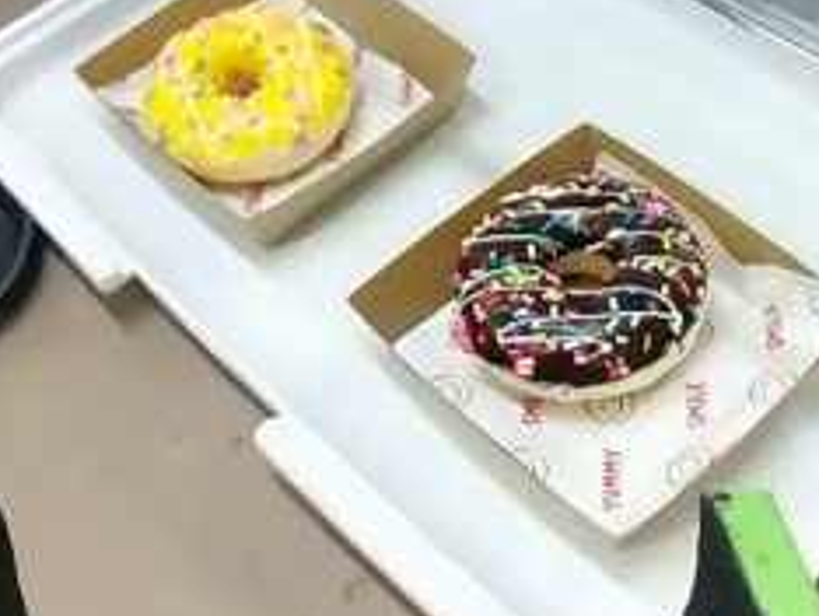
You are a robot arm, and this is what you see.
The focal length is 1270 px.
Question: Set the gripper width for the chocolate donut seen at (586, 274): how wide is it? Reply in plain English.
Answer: From the image, the width of the chocolate donut seen at (586, 274) is estimated at 9.1 centimetres.

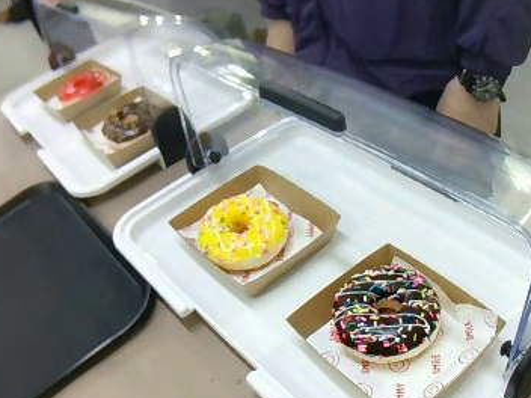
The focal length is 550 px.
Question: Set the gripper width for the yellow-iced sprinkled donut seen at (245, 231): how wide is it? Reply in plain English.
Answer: From the image, the width of the yellow-iced sprinkled donut seen at (245, 231) is estimated at 9.2 centimetres.

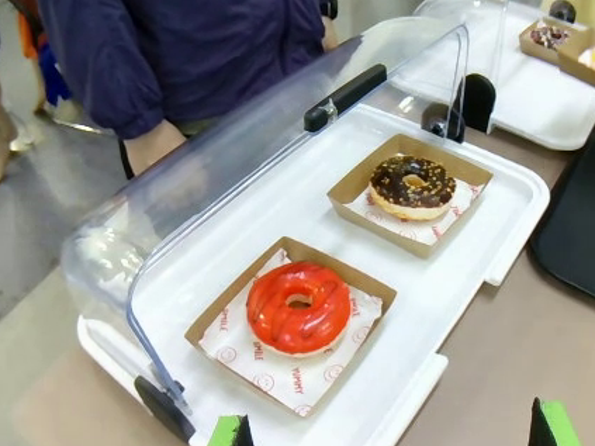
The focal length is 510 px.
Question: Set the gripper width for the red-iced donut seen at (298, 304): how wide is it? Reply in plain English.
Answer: From the image, the width of the red-iced donut seen at (298, 304) is estimated at 8.9 centimetres.

